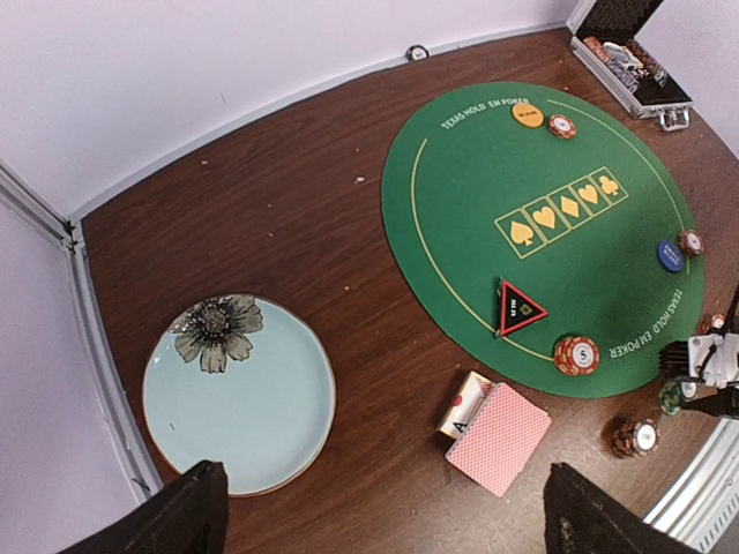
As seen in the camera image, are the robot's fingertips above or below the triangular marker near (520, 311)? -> Below.
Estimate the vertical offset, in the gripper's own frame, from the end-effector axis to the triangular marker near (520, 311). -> Down by 9.6 centimetres.
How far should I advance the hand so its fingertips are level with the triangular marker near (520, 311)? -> About 28.6 centimetres.
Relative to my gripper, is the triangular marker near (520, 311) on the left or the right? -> Right.
